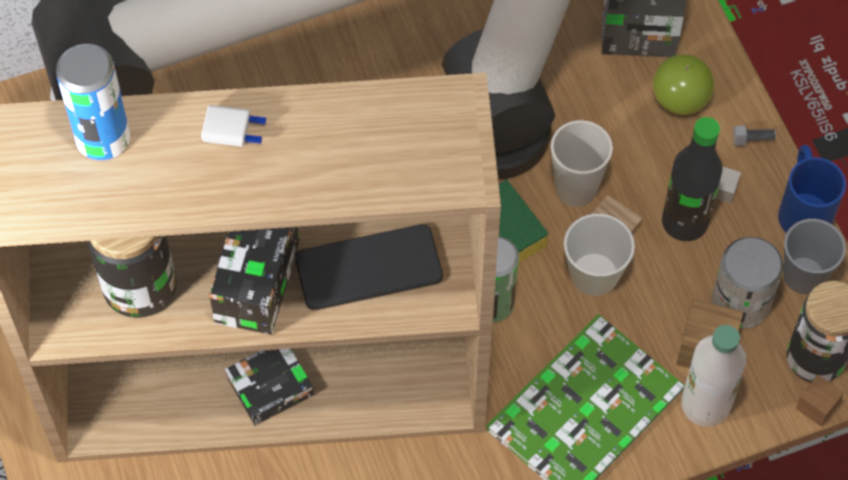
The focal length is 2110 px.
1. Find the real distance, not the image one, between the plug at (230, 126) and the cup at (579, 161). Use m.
0.74
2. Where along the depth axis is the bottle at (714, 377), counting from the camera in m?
2.42
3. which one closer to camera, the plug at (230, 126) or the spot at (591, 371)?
plug at (230, 126)
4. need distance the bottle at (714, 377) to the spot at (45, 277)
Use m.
0.77
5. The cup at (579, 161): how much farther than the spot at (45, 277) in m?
0.37
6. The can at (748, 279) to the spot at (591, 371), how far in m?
0.22
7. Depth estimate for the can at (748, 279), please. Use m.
2.51
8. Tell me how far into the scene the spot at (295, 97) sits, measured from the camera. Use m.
2.08
